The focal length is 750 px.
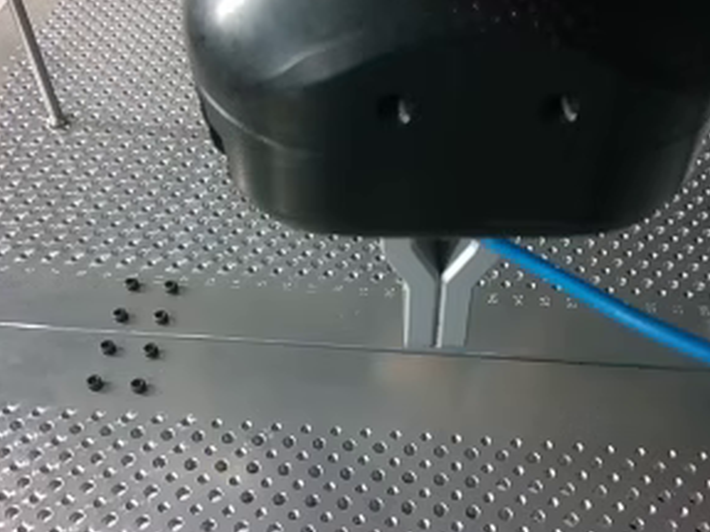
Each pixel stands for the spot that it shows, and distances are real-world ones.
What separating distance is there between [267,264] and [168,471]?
186 millimetres

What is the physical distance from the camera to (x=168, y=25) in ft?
2.73

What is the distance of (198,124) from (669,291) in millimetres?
445

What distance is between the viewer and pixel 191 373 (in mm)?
527

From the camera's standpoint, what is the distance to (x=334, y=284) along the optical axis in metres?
0.58

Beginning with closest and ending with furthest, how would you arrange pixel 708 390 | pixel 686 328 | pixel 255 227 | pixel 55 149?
pixel 708 390, pixel 686 328, pixel 255 227, pixel 55 149

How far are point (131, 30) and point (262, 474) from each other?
55.1 cm

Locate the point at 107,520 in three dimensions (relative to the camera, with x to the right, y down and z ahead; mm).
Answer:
(-150, 155, 457)

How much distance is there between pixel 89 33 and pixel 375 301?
0.48 metres

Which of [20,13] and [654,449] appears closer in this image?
[654,449]

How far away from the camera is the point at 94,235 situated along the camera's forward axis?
0.62 m

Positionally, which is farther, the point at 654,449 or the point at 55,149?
the point at 55,149

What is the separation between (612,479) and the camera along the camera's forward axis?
0.47 metres

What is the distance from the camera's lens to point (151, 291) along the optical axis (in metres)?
0.58

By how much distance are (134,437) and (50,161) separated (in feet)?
0.99

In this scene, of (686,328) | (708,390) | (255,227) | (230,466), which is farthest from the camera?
(255,227)

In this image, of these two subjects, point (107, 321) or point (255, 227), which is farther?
point (255, 227)

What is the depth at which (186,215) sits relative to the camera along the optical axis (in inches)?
24.97

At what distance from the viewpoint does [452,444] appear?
48.8 cm

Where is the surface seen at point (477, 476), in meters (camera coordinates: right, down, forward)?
(0.078, 0.135, 0.472)

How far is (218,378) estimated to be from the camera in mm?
524

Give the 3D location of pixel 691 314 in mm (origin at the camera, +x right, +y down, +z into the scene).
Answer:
(255, 36, 561)

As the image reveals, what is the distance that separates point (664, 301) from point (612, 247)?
0.209 feet
